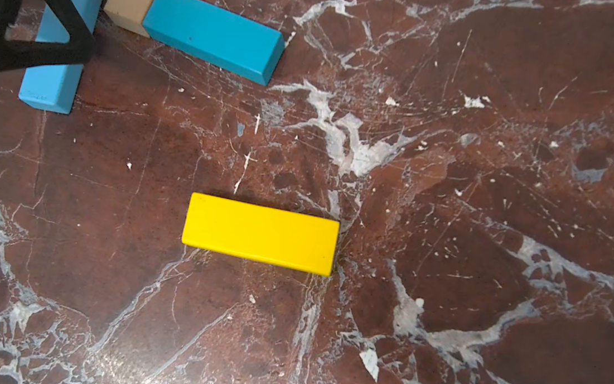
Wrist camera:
Point x=171, y=193 — depth? Answer in a sentence.
The depth of point x=171, y=193 is 247 millimeters.

Report the depth value at point x=497, y=363. Answer in a sentence.
The distance between the lens and point x=497, y=363 is 203 millimeters.

what's the real distance point x=308, y=116 to point x=346, y=17
Answer in a sentence.
The distance separating point x=308, y=116 and point x=346, y=17 is roughly 69 millimeters.

Tell me which of point x=541, y=194 and point x=346, y=17 sits nearer to the lens. Answer in a sentence.
The nearer to the camera, of point x=541, y=194 and point x=346, y=17, is point x=541, y=194.

What depth would a depth sensor at the camera report for point x=487, y=43? Answer in a sentence.
Point x=487, y=43 sits 251 millimeters from the camera.

Determine whether point x=604, y=244 is located at a distance greater than 500 millimeters from the camera.
No

